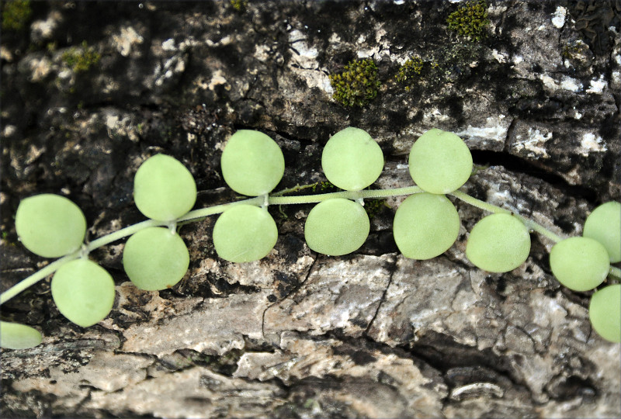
A grasp on the round leaf near (50, 225) requires a jaw opening of about 0.9 cm.
Along the camera's viewing axis, the green moss clump near (356, 83) is 11.3 cm out.
